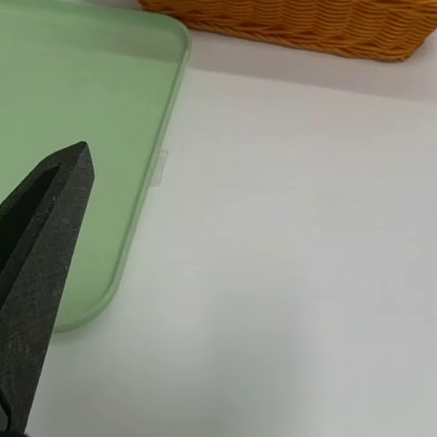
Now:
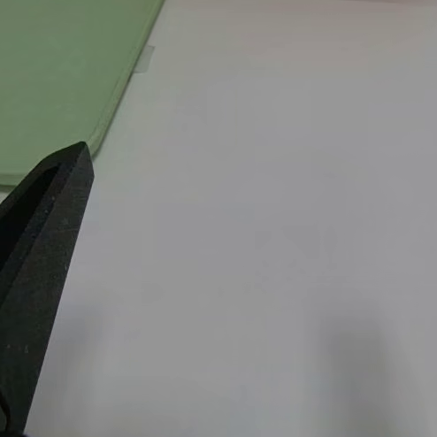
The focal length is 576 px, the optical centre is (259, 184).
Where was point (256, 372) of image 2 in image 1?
out of view
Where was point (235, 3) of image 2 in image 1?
[246, 92]
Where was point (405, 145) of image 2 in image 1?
[384, 289]
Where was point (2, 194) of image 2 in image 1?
hidden
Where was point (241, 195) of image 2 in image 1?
[239, 343]
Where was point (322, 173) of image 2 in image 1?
[309, 321]
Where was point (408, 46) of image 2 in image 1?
[402, 160]
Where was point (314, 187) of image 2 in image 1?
[301, 337]
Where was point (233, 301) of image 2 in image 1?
out of view
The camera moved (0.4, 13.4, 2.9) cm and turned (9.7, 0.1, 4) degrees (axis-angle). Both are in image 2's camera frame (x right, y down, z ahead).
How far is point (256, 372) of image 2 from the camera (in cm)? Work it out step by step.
Same point in image 1: out of view, so can't triangulate
Depth by eye ≈ 20.0 cm
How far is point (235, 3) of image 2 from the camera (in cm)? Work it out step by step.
Same point in image 1: (246, 92)
Lens distortion: small
Without the rotation = (246, 92) rotated by (-9.7, -0.1, -4) degrees = (242, 191)
Disparity in y = 191 - 3 = 188 px
Pixels from centre = 191 - 184 = 7 px
Depth = (focal length · move down - pixels from centre · move ahead) / disparity = (576 · 13.4 - 7 · 2.9) / 188 = (7718.4 - 20.3) / 188 = 7698.1 / 188 = 40.9 cm
